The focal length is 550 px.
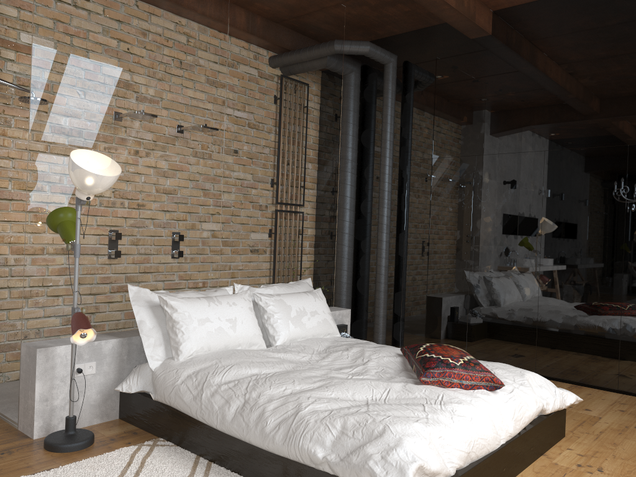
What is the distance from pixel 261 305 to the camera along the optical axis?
3904 millimetres

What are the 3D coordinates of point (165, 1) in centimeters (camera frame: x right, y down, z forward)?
(-104, -162, 376)

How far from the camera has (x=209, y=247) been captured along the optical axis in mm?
4119

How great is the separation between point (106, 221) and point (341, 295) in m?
3.08

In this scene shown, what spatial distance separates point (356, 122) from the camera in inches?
238

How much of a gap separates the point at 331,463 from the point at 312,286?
284cm

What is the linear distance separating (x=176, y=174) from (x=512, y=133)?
3088 mm

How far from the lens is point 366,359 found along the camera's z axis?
3.46 metres

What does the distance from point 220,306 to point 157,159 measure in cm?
110

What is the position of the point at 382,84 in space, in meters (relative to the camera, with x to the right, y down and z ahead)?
(0.71, -1.69, 6.03)

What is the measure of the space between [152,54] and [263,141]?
3.70 ft

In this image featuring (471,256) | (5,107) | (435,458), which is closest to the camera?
(435,458)

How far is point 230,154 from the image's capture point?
13.9 feet

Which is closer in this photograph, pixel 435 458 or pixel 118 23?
pixel 435 458

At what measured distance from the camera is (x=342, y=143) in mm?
6042

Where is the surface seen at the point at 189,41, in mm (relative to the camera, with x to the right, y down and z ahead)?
(-914, -1401, 3925)

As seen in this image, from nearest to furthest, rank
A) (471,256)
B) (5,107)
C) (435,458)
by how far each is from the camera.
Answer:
(435,458) < (5,107) < (471,256)

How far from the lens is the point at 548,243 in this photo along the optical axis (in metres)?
4.86

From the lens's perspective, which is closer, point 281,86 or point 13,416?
point 13,416

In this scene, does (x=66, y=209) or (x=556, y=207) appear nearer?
(x=66, y=209)

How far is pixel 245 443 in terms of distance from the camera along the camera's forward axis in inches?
104

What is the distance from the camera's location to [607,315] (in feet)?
14.9

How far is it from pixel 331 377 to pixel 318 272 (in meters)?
2.11
